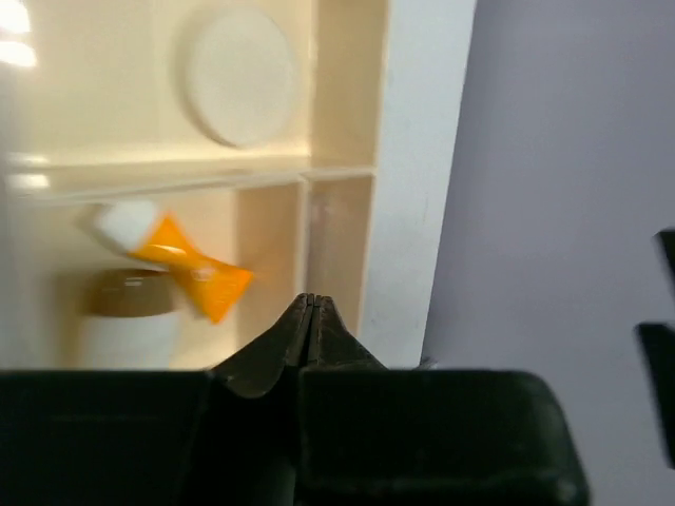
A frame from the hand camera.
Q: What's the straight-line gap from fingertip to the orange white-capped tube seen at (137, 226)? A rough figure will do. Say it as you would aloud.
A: one hundred thirty-three millimetres
